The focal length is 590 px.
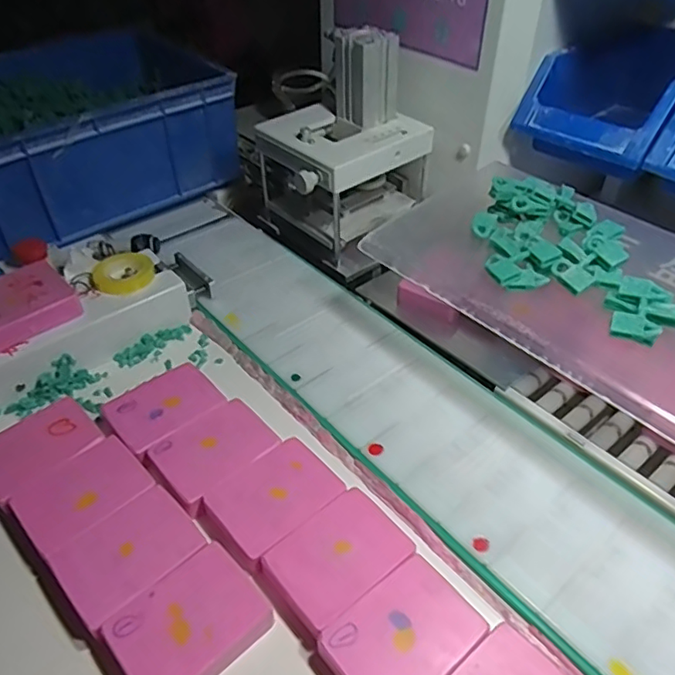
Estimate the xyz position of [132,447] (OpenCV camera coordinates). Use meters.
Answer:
(-0.142, 0.077, 0.403)

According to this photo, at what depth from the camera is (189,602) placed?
0.325 m

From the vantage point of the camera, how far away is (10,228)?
0.616 m

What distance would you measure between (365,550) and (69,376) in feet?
0.927

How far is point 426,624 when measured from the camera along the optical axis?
1.028 feet

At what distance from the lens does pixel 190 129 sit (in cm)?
65.1

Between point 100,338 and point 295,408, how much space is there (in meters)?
0.174

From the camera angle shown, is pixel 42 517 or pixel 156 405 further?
pixel 156 405

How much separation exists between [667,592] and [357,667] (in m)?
0.185

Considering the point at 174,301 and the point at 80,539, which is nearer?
the point at 80,539

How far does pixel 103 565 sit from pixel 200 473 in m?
0.079

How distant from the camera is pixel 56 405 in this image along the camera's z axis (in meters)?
0.431

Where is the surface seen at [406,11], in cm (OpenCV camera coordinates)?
(6.5, -30.8, 56.5)

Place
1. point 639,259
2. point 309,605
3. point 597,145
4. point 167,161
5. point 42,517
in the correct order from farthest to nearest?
point 167,161, point 597,145, point 639,259, point 42,517, point 309,605

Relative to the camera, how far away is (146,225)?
68.8 cm

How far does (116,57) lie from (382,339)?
1.831 ft

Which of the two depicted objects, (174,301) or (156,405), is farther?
(174,301)

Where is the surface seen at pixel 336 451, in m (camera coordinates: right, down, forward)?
(-0.001, 0.083, 0.425)

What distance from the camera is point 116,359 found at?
0.497 metres

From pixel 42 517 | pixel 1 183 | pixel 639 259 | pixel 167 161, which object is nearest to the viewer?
pixel 42 517

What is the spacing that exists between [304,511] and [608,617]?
184 mm

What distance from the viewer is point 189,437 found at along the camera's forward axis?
41.0 cm

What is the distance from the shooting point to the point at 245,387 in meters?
0.476
